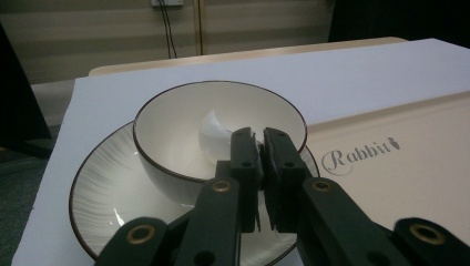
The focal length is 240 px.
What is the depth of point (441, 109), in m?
0.318
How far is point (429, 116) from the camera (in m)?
0.302
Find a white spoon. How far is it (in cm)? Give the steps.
Pixel: (214, 134)
Opposite edges: (202, 149), (226, 128)
Size in pixels = sqrt((226 - 202)^2 + (149 - 128)^2) = 32 px
Real size ≈ 2.8 cm
Distance from the camera = focal length * real size / size in pixels = 240 * 2.8 / 32 = 21.0 cm
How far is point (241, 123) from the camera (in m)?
0.213
